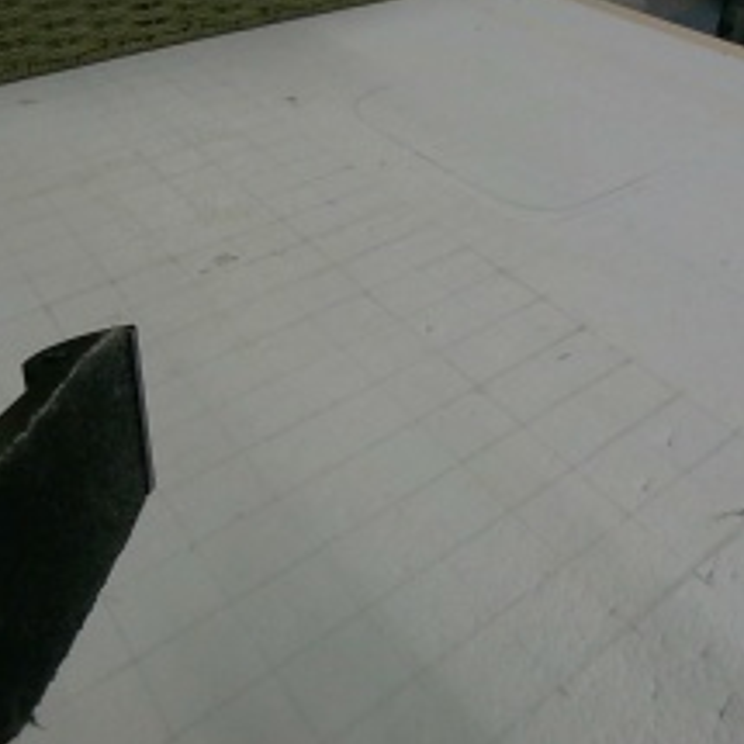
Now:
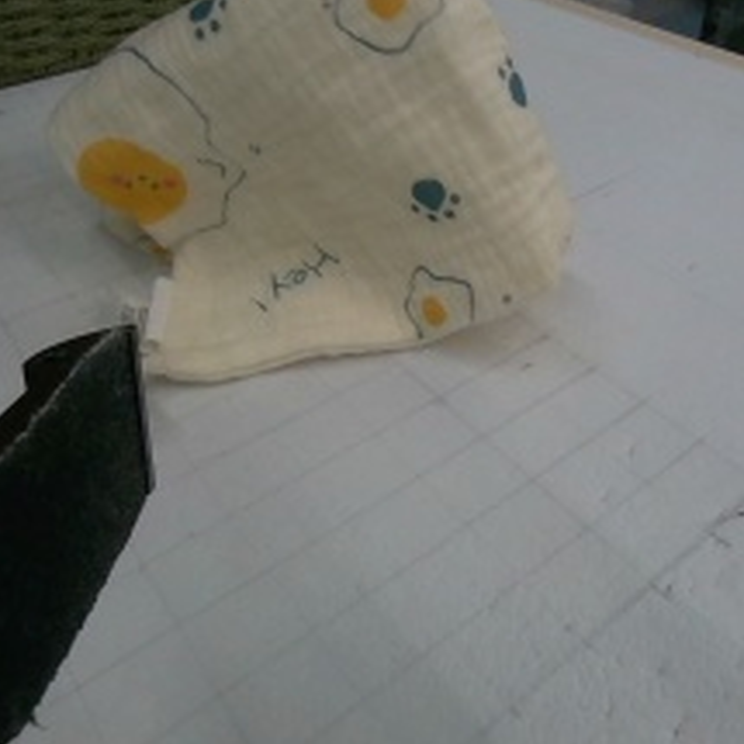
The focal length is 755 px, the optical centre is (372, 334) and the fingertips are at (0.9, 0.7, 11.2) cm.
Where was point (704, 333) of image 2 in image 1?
[738, 328]
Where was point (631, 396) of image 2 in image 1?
[668, 387]
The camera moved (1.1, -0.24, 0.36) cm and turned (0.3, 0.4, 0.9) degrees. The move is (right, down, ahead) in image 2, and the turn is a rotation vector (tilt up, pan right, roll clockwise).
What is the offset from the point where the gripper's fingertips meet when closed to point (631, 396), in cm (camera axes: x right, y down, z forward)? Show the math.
Same point in image 1: (668, 387)
Lens distortion: small
Without the rotation = (668, 387) rotated by (-0.3, -0.4, -0.9) degrees = (663, 386)
Disparity in x = 663 - 631 = 32 px
Pixels from centre = 663 - 372 = 291 px
Depth = (focal length · move right - pixels from centre · move ahead) / disparity = (755 · 1.1 - 291 · 0.36) / 32 = (830.5 - 104.76) / 32 = 725.74 / 32 = 22.7 cm
Right of the camera = (x - centre x) · depth / focal length = (631 - 372) · 22.7 / 755 = 7.8 cm
Down from the camera = (y - centre y) · depth / focal length = (396 - 334) · 22.7 / 755 = 1.9 cm
From the fingertips = (right, down, depth) - fingertips = (7.8, 1.9, 22.7) - (0.9, 0.7, 11.2) = (6.9, 1.2, 11.5) cm
If I closed now, would that point be between the fingertips? no
